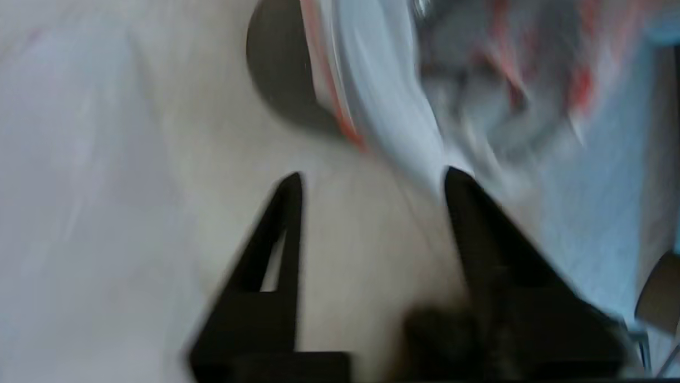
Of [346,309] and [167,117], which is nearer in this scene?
[167,117]

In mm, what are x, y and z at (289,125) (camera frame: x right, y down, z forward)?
(-69, -91, 506)

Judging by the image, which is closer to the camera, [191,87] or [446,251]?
[191,87]

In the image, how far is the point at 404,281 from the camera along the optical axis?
0.662 m

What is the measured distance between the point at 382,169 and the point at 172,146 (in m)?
0.310

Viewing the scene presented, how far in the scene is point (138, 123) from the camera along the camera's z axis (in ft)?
1.377

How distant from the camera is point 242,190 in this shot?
488mm

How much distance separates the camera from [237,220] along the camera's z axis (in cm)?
48.8

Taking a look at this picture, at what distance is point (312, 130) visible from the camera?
52.1cm

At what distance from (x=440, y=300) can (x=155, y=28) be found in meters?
0.633

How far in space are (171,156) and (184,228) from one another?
0.293 feet

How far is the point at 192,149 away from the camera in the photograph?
45.1 centimetres

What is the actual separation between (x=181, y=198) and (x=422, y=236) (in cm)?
41.5

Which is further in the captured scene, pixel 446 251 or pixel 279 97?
pixel 446 251

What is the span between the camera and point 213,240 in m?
0.466

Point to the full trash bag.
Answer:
[486,87]

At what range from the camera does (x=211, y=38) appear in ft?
1.471

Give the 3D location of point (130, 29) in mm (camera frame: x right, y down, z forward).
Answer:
(-234, -180, 408)
